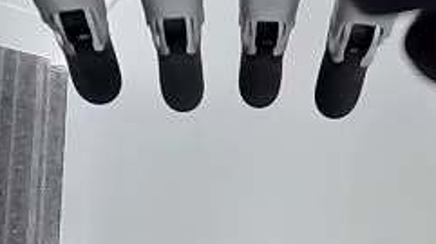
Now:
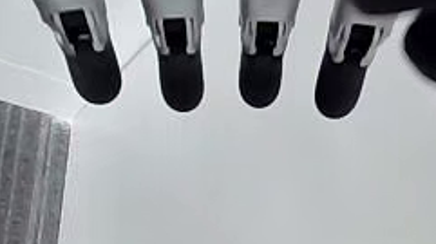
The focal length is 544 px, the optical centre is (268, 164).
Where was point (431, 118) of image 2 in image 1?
hidden
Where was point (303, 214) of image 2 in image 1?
[297, 141]
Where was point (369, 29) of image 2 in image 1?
on the gripper
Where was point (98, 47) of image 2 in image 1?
on the gripper
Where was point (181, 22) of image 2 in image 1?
on the gripper
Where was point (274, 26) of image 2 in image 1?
on the gripper
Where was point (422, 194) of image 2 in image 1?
[420, 108]
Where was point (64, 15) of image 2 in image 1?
on the gripper
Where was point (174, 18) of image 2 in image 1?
on the gripper
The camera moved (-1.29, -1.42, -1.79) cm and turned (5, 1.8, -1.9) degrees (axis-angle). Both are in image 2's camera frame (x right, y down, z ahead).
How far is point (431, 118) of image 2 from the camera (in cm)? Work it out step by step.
In image 1: hidden, so can't triangulate
Depth ≈ 23.9 cm
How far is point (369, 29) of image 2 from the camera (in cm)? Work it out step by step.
In image 1: it moves with the camera, so can't triangulate
Depth ≈ 15.3 cm
